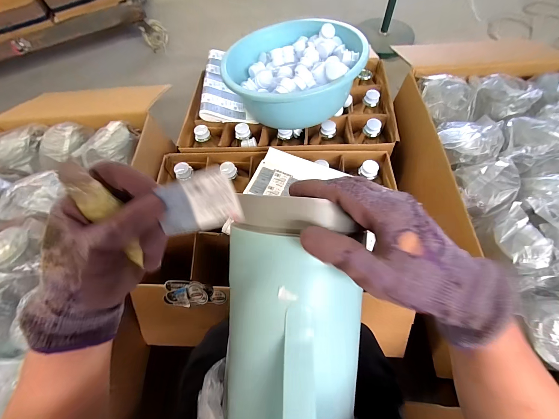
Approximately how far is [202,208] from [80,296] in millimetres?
109

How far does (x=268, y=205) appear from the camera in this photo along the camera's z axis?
0.220 metres

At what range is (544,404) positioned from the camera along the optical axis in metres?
0.197

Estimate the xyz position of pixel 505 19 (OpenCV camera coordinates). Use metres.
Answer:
(1.165, -0.979, 1.340)

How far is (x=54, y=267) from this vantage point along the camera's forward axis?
0.179m

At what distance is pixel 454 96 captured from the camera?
0.654 meters

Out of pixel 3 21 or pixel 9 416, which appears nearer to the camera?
pixel 9 416

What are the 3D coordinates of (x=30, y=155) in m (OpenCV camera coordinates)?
(-0.644, -0.139, 0.673)

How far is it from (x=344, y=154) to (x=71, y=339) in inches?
24.72

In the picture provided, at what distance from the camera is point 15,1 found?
120.5 cm

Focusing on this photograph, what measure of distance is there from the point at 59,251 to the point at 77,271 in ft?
0.066

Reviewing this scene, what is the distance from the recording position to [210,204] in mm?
183

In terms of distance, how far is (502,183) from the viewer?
533mm

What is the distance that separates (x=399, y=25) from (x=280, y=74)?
3.406 feet

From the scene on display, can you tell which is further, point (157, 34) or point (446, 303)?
point (157, 34)

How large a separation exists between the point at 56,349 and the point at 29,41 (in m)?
1.820

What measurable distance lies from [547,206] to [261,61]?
2.480ft

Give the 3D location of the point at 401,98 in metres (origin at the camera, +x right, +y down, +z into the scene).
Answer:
(0.332, -0.303, 0.708)

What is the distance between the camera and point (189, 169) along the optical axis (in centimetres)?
67.5

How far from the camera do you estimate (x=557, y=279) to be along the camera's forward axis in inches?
18.44

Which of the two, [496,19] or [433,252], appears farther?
[496,19]

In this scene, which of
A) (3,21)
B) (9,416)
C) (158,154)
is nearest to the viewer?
(9,416)

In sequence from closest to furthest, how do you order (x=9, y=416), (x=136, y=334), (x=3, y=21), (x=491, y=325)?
(x=491, y=325), (x=9, y=416), (x=136, y=334), (x=3, y=21)
